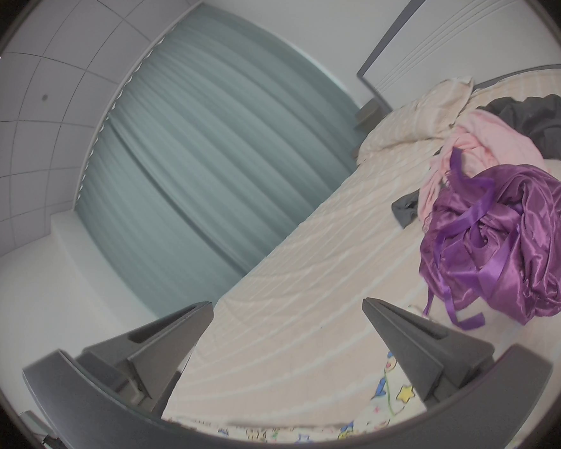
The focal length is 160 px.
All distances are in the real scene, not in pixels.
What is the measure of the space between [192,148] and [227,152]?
0.341m

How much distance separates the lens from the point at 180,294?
5.249ft

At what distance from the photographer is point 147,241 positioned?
1.476 m

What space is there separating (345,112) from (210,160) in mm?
1245

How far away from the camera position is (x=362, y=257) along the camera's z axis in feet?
1.238

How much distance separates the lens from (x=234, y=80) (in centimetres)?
109.1

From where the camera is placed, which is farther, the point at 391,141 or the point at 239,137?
the point at 239,137

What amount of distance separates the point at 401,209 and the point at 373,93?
109.1 centimetres

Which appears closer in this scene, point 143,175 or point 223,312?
point 223,312

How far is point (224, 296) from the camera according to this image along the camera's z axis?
118.8 cm

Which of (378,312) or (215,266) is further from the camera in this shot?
(215,266)

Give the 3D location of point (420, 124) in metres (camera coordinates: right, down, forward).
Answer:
(0.505, -0.358, 0.420)

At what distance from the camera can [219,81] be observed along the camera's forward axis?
3.582 ft

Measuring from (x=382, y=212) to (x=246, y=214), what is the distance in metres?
1.103

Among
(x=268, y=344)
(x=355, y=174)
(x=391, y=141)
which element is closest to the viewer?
(x=268, y=344)

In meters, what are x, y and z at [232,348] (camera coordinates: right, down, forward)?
(-0.175, 0.451, 0.504)

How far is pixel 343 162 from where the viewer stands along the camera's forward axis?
1285 mm

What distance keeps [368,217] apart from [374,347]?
0.381 m

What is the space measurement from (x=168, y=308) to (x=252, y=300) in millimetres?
1728

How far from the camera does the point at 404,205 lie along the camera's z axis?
1.092ft

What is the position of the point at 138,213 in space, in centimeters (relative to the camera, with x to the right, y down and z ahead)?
(-149.6, -10.5, 141.1)

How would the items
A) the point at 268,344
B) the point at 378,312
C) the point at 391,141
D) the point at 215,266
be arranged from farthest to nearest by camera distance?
the point at 215,266, the point at 391,141, the point at 268,344, the point at 378,312

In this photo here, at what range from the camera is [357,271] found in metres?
0.358
